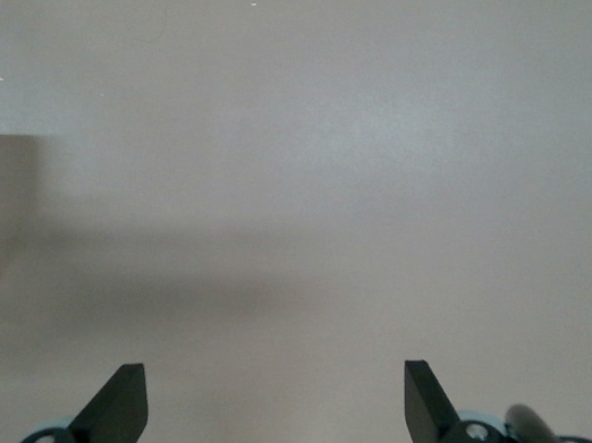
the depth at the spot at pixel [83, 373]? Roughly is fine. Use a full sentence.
The spot at pixel [83, 373] appears at a camera distance of 647 mm.
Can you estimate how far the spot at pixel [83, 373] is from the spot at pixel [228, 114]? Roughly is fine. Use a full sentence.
The actual distance between the spot at pixel [228, 114] and the spot at pixel [83, 373] is close to 430 mm.
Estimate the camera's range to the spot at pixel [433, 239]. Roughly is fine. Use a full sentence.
The spot at pixel [433, 239] has a depth from the camera of 606 mm.
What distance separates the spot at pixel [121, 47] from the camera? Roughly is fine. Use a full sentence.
The spot at pixel [121, 47] has a depth from the camera of 592 mm.
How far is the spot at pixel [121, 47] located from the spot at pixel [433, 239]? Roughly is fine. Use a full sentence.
Going straight from the spot at pixel [121, 47] to the spot at pixel [433, 239] covers 503 mm.
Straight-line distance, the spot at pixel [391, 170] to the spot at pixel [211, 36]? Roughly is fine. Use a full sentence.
The Euclidean distance from the spot at pixel [391, 170] to the spot at pixel [211, 36] measures 304 mm.
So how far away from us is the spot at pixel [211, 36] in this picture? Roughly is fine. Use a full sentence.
Measured from the camera, the spot at pixel [211, 36] is 586 mm away.
